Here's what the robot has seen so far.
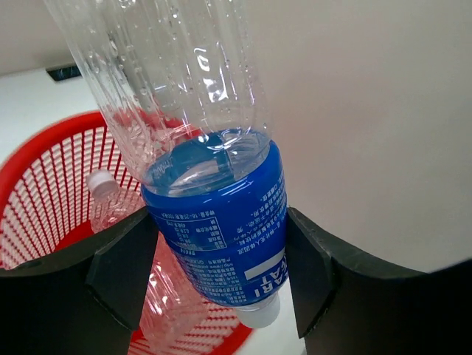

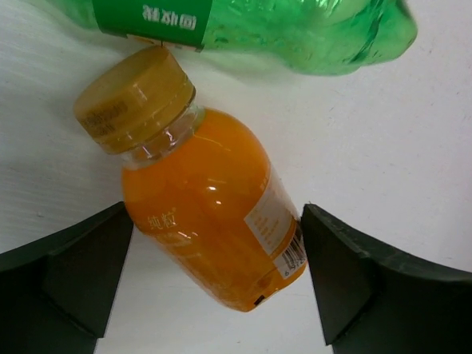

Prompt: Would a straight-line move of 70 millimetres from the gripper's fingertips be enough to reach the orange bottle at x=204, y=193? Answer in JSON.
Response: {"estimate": true}

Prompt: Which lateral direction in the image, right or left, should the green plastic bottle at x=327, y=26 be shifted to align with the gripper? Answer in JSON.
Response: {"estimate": "left"}

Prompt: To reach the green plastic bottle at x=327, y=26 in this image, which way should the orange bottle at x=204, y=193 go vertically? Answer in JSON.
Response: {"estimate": "up"}

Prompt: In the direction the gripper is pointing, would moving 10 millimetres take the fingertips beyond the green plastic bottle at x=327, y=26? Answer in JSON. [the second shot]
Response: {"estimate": false}

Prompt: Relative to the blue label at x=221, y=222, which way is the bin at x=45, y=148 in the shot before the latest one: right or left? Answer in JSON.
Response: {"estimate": "left"}

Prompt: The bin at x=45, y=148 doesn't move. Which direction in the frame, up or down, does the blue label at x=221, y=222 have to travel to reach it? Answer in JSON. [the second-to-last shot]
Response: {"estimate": "up"}

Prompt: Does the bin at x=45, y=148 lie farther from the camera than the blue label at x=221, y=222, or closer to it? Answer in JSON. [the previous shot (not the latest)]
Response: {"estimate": "farther"}

